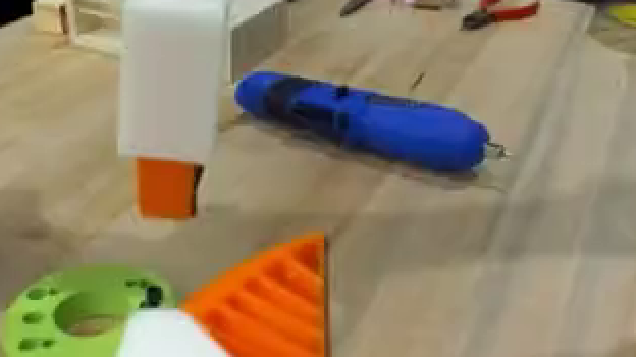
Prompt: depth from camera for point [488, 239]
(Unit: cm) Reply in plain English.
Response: Depth: 48.7 centimeters.

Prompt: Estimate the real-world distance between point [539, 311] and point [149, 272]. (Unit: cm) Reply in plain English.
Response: The distance is about 22.3 centimeters.

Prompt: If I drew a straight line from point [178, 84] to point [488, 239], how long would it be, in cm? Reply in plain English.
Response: 27.5 centimeters

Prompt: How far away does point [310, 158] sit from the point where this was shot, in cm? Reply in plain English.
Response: That's 56.8 centimeters.

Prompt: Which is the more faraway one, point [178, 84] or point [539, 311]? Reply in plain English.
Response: It's point [539, 311].

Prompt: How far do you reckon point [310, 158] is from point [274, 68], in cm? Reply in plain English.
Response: 17.3 centimeters or so.

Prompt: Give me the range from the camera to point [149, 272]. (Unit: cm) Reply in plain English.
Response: Depth: 40.8 centimeters.

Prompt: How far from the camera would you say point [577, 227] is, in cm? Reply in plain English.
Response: It's 50.5 centimeters away.

